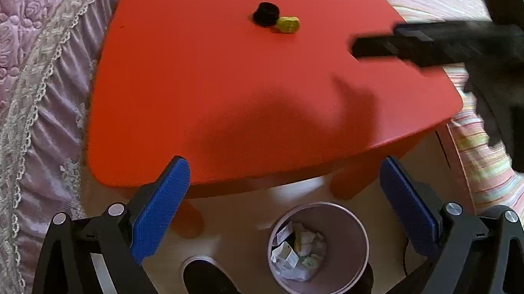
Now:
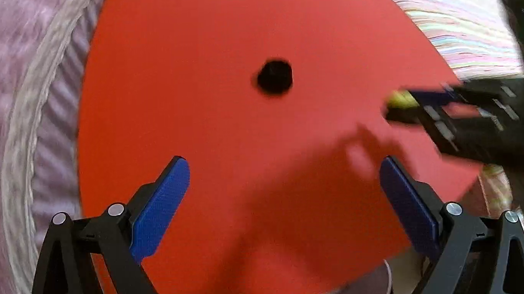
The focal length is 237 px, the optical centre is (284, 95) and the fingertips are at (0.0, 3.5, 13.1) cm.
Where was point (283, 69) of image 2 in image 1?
[274, 9]
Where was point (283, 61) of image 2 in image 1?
[274, 4]
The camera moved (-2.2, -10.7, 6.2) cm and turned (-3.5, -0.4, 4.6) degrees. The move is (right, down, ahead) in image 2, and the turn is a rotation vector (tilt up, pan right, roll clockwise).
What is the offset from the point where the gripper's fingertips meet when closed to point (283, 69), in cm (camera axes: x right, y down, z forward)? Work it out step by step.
Match in image 1: (274, 9)
Lens distortion: small
Without the rotation = (274, 9) rotated by (3.5, 0.4, -4.6) degrees = (268, -7)
Shift in y = -7 − 69 = -76 px
Pixels from centre = -7 − 95 = -102 px
Depth = (focal length × move down − pixels from centre × move ahead) / shift = (237 × (-10.7) − (-102) × 6.2) / (-76) = (-2535.9 − (-632.4)) / (-76) = -1903.5 / (-76) = 25.0 cm
Right of the camera = (x − centre x) × depth / focal length = (283 − 284) × 25.0 / 237 = -0.1 cm
Down from the camera = (y − centre y) × depth / focal length = (69 − 95) × 25.0 / 237 = -2.7 cm
Offset = (right, down, depth) − fingertips = (-0.1, -2.7, 25.0) − (0.0, 3.5, 13.1) = (-0.1, -6.2, 11.9) cm
Would the fingertips close on that exact spot? no
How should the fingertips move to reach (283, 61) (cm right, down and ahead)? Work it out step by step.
Match in image 1: (274, 4)
Lens distortion: too large to triangulate
Estimated depth ≈ 24.6 cm
Right of the camera = (x − centre x) × depth / focal length = (283 − 284) × 24.6 / 237 = -0.1 cm
Down from the camera = (y − centre y) × depth / focal length = (61 − 95) × 24.6 / 237 = -3.5 cm
Offset = (right, down, depth) − fingertips = (-0.1, -3.5, 24.6) − (0.0, 3.5, 13.1) = (-0.1, -7.0, 11.5) cm
Would the fingertips close on that exact spot? no
